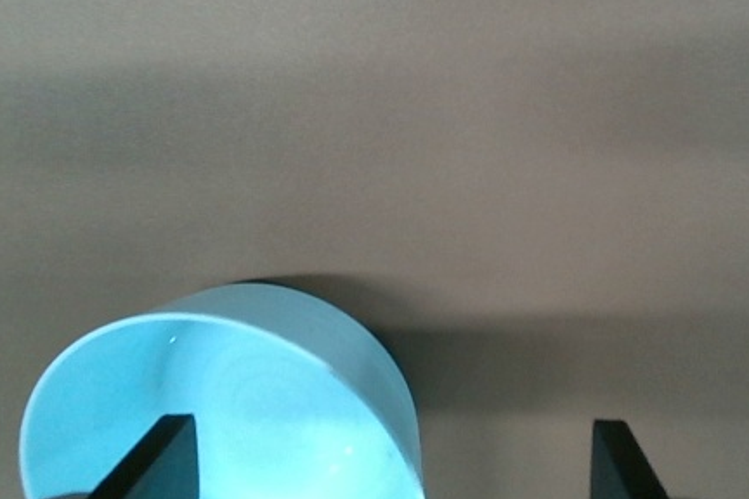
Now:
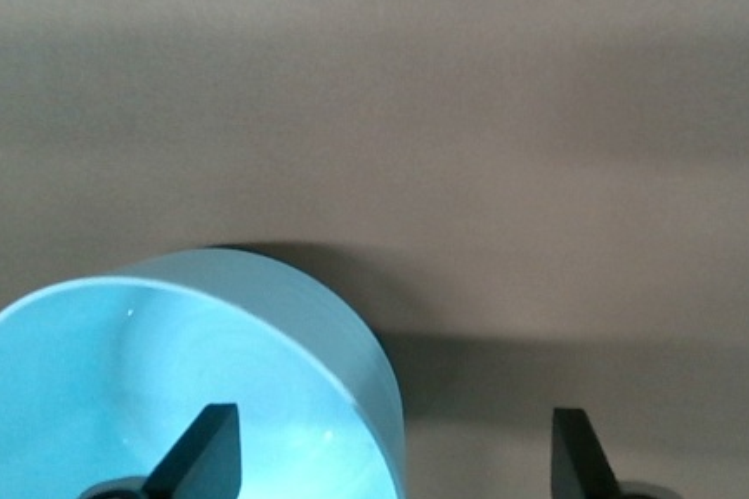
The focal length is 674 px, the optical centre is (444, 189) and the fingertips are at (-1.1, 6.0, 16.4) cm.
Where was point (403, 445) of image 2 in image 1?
[421, 447]
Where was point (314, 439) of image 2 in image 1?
[338, 450]
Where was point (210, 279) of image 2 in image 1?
[238, 310]
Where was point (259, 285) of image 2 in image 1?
[283, 312]
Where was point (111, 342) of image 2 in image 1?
[156, 374]
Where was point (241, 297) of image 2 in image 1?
[267, 322]
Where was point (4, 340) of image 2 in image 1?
[61, 382]
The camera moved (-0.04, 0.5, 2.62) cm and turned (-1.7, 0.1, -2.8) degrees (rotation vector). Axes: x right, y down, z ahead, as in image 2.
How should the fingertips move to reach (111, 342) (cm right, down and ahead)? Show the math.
Match in image 1: (156, 374)
Lens distortion: small
With the camera's turn undone = (156, 374) rotated by (1.7, -0.1, 2.8) degrees = (149, 339)
Parallax in x = 149 − 111 = 38 px
Pixels from centre = 149 − 444 = -295 px
Depth = (focal length × move right − pixels from centre × move ahead) ÷ parallax = (674 × (-0.04) − (-295) × 2.62) ÷ 38 = (-26.96 − (-772.9)) ÷ 38 = 745.94 ÷ 38 = 19.6 cm
Right of the camera = (x − centre x) × depth ÷ focal length = (111 − 444) × 19.6 ÷ 674 = -9.7 cm
Down from the camera = (y − centre y) × depth ÷ focal length = (342 − 189) × 19.6 ÷ 674 = 4.4 cm
From the fingertips = (right, down, depth) − fingertips = (-9.7, 4.4, 19.6) − (-1.1, 6.0, 16.4) = (-8.6, -1.6, 3.2) cm
Is that point where the fingertips would close? no
